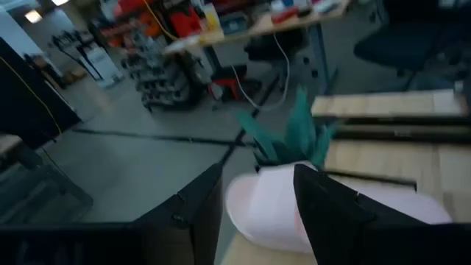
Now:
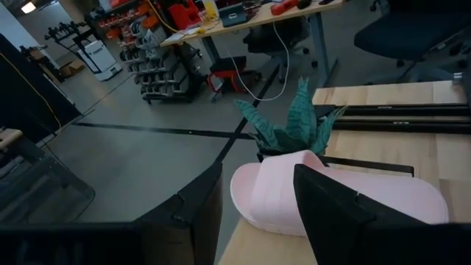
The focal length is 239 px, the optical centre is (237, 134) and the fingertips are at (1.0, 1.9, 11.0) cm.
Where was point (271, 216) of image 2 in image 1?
[268, 232]
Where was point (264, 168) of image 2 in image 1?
[262, 180]
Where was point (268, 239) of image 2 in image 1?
[265, 254]
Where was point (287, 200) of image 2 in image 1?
[284, 214]
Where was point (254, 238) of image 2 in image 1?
[251, 253]
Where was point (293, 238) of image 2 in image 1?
[290, 253]
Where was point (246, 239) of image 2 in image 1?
[243, 254]
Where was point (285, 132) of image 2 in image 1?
[284, 143]
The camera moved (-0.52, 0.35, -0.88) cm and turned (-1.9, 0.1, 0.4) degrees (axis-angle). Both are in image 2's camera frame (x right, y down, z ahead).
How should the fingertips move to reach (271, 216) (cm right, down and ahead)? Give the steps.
Match in image 1: (268, 232)
Lens distortion: small
Without the rotation = (268, 232) rotated by (1.9, -0.1, -0.4) degrees = (268, 223)
Parallax in y = 223 - 216 = 7 px, too small to triangulate
Depth: about 27.8 cm
Right of the camera: about 4.1 cm
Down from the camera: about 9.6 cm
Offset = (right, down, depth) - fingertips = (4.1, 9.6, 27.8) - (1.0, 1.9, 11.0) = (3.1, 7.7, 16.8) cm
Is that point where the fingertips would close? no
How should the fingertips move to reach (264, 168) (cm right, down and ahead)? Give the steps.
Match in image 1: (262, 180)
Lens distortion: small
Without the rotation = (262, 180) rotated by (1.9, -0.1, -0.4) degrees = (262, 172)
Parallax in y = 172 - 168 = 4 px, too small to triangulate
Depth: about 31.5 cm
Right of the camera = (x - centre x) * depth / focal length = (264 - 237) * 31.5 / 239 = 3.6 cm
Down from the camera = (y - centre y) * depth / focal length = (168 - 134) * 31.5 / 239 = 4.5 cm
Offset = (right, down, depth) - fingertips = (3.6, 4.5, 31.5) - (1.0, 1.9, 11.0) = (2.6, 2.6, 20.5) cm
Is that point where the fingertips would close? no
